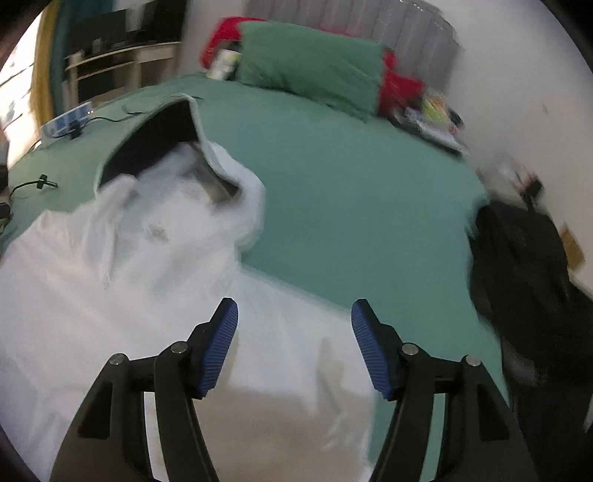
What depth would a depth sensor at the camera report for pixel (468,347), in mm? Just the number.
189

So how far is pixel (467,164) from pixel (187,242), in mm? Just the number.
1101

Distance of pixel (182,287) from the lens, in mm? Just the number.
167

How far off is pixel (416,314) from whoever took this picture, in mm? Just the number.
210

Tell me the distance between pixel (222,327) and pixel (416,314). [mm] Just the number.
202

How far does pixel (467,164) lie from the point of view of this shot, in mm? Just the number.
759

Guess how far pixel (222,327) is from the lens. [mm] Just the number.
92

